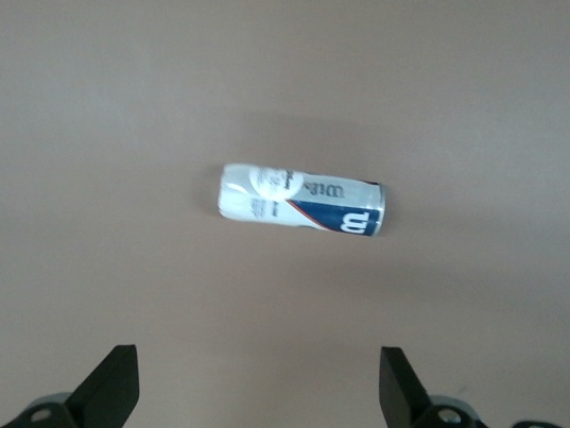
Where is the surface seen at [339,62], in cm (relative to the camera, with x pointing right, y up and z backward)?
(7.5, 21.1, -57.1)

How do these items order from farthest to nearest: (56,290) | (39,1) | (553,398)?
(553,398) > (56,290) > (39,1)

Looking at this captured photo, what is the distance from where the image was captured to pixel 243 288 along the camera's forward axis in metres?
0.616

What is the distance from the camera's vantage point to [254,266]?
61.1 cm

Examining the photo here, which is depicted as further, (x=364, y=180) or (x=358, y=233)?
(x=364, y=180)

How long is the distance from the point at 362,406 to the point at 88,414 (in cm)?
61.9

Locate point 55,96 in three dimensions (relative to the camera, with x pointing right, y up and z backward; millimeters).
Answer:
(-316, 162, -563)

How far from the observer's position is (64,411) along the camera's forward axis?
0.107m

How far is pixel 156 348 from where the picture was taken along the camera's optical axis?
624 millimetres

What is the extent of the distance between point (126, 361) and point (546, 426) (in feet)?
0.407

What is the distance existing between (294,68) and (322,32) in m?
0.061

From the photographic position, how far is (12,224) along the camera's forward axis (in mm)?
588

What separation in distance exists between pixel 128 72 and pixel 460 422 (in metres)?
0.582

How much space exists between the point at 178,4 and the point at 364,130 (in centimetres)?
30.6

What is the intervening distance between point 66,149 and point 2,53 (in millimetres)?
148

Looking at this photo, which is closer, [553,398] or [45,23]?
[45,23]

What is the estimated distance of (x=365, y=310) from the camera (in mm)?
628

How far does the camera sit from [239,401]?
64.3 cm

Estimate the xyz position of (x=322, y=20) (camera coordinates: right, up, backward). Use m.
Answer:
(0.051, 0.265, -0.562)

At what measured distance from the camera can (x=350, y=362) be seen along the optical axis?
0.640 meters

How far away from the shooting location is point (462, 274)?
0.625 metres

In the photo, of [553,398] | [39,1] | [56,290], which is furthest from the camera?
[553,398]

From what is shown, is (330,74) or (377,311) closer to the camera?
(330,74)
